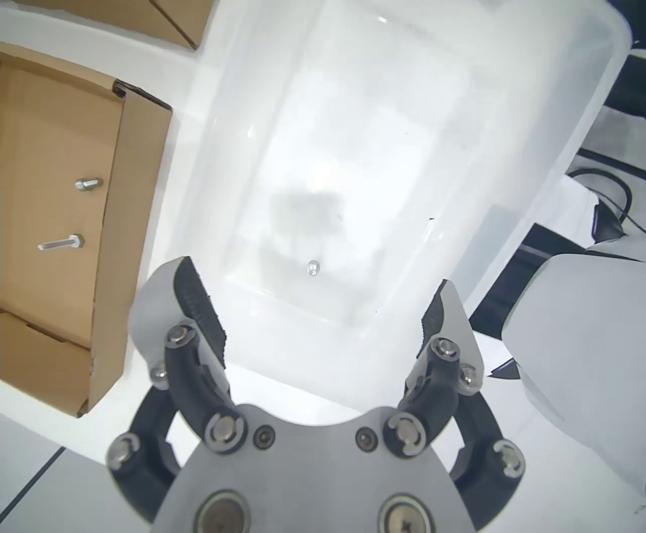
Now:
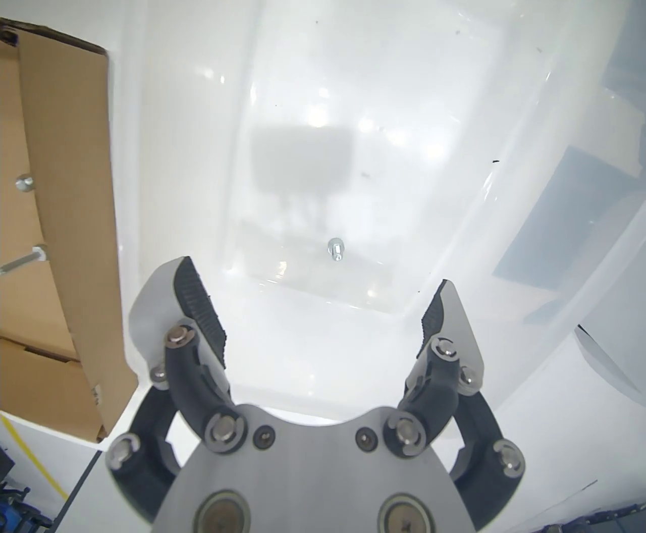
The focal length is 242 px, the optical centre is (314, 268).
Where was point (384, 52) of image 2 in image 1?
[359, 140]
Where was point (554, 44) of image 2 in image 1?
[478, 141]
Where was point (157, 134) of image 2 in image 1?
[196, 169]
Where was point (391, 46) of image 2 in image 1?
[364, 137]
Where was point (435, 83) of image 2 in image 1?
[392, 162]
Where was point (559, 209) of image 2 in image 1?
[486, 257]
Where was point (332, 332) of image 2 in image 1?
[306, 341]
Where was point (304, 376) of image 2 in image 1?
[277, 382]
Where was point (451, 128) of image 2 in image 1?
[402, 193]
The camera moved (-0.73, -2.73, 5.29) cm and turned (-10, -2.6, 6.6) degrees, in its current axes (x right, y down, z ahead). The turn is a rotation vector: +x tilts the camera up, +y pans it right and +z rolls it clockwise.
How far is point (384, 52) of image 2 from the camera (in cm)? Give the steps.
Match in image 1: (359, 140)
Lens distortion: too large to triangulate
Depth by eye ~ 13.3 cm
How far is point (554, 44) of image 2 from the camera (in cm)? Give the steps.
Match in image 1: (478, 141)
Lens distortion: too large to triangulate
Depth by eye ~ 12.5 cm
